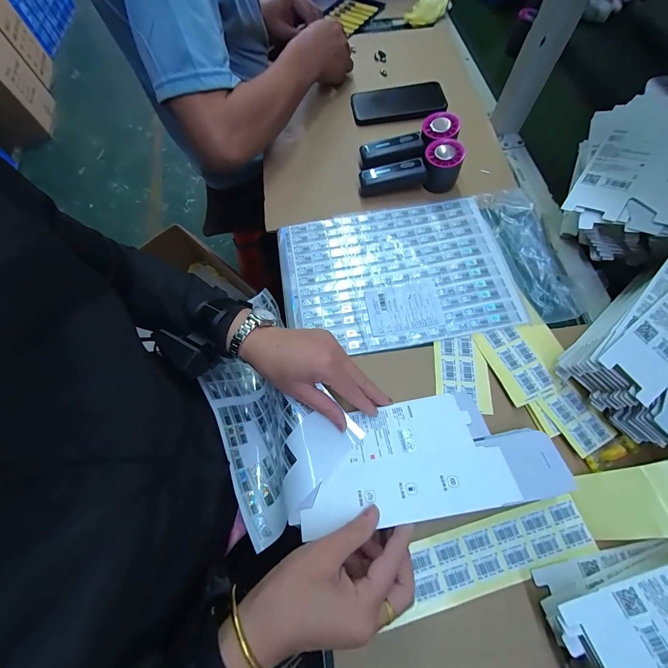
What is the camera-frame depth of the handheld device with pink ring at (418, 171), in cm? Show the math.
Opposite edges: (360, 171), (461, 165)
True size across the view ~ 15.7 cm
Size in pixels = sqrt((461 - 360)**2 + (171 - 165)**2) = 101 px
Focal length ~ 300 px
Depth = focal length * true size / size in pixels = 300 * 15.7 / 101 = 46.6 cm
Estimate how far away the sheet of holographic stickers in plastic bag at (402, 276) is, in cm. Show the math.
Opposite edges: (284, 302), (507, 264)
True size across the view ~ 32.7 cm
Size in pixels = sqrt((507 - 284)**2 + (302 - 264)**2) = 226 px
Depth = focal length * true size / size in pixels = 300 * 32.7 / 226 = 43.4 cm
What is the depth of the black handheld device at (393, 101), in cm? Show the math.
Opposite edges: (352, 111), (445, 97)
True size across the view ~ 17.3 cm
Size in pixels = sqrt((445 - 352)**2 + (111 - 97)**2) = 94 px
Depth = focal length * true size / size in pixels = 300 * 17.3 / 94 = 55.2 cm
